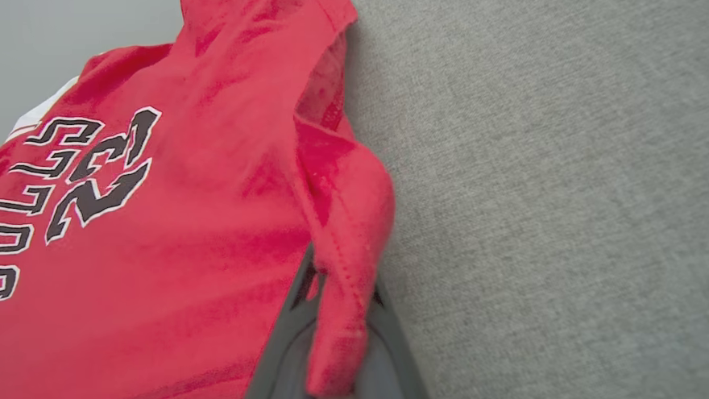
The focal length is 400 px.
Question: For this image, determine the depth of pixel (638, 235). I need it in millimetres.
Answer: ~107 mm

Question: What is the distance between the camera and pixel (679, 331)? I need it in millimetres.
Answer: ~93 mm

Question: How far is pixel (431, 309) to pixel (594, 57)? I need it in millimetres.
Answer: ~108 mm

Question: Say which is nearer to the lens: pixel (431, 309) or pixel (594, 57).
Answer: pixel (431, 309)

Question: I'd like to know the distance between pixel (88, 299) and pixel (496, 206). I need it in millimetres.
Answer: ~165 mm

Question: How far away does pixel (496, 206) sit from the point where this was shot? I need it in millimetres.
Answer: ~126 mm

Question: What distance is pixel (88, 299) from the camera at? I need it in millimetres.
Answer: ~159 mm

